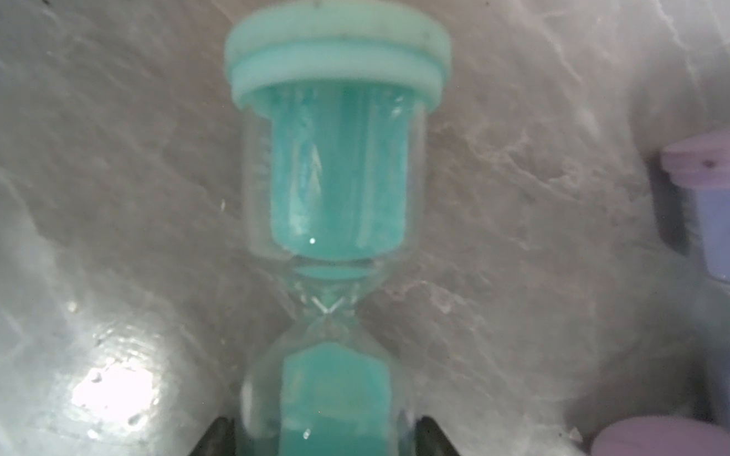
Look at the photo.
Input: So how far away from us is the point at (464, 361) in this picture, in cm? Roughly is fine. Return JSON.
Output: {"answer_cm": 11}
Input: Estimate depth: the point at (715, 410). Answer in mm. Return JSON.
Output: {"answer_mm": 132}
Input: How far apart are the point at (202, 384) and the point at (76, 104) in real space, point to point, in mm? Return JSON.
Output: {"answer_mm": 70}
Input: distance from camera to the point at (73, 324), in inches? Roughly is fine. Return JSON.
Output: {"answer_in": 3}
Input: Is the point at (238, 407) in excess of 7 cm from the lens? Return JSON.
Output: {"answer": true}
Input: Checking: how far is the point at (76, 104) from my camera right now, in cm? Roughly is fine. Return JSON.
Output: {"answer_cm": 8}
